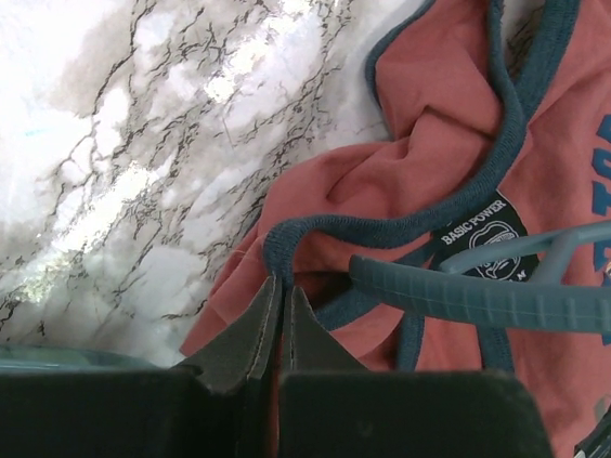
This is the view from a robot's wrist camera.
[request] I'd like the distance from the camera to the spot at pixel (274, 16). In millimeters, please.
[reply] 217 mm.
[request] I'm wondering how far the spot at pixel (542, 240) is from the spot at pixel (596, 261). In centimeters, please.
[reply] 4.8 cm.
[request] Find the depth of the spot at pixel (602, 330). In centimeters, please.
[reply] 9.0 cm.
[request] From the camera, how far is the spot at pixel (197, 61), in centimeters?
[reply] 21.2 cm.
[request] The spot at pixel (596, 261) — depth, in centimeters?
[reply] 18.6 cm.
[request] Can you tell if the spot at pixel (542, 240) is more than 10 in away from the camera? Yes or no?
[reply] No.
